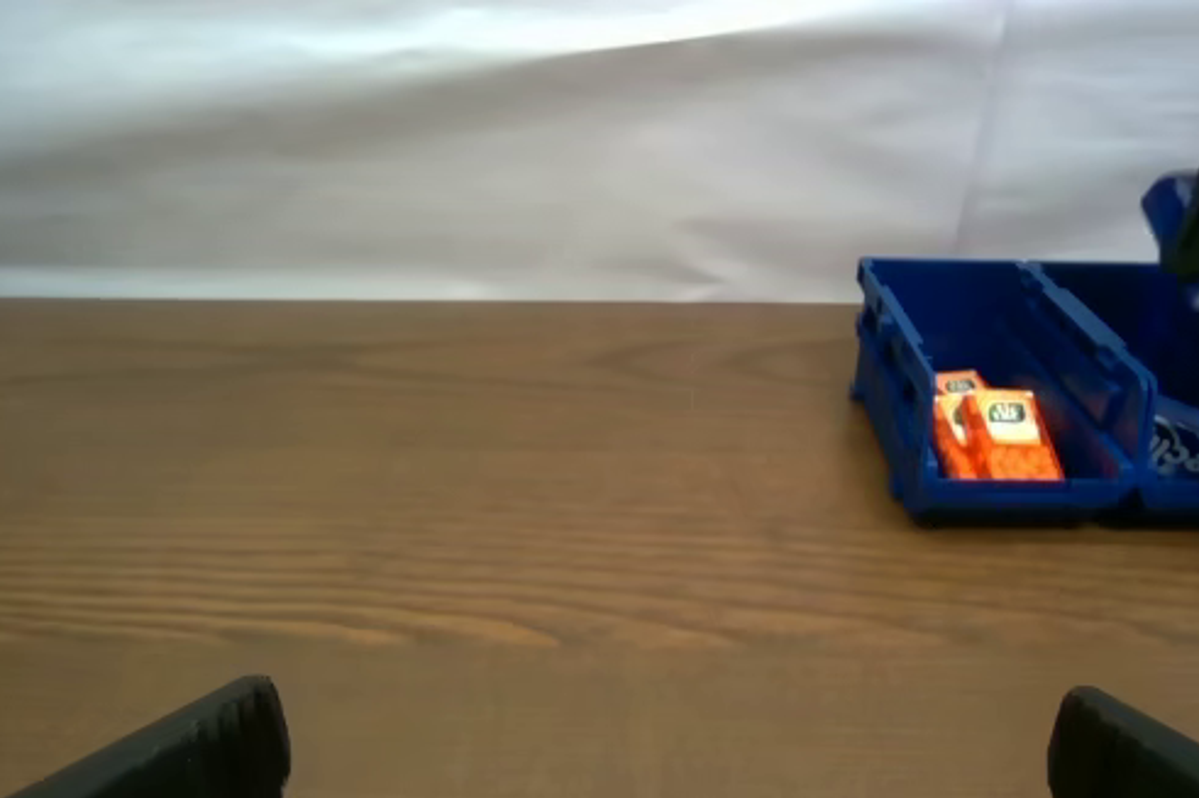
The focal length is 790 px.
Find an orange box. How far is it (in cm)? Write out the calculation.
Position in the image: (1007, 435)
Endpoints: (968, 435), (1048, 435)
Size in pixels = 1048 - 968 = 80 px
Physical size ≈ 3.7 cm
Depth = focal length × physical size / size in pixels = 790 × 3.7 / 80 = 36.5 cm
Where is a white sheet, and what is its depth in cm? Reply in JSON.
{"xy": [167, 147], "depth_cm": 53.7}
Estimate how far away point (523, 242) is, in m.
0.570
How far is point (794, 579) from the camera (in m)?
0.352
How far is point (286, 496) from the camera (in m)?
0.405
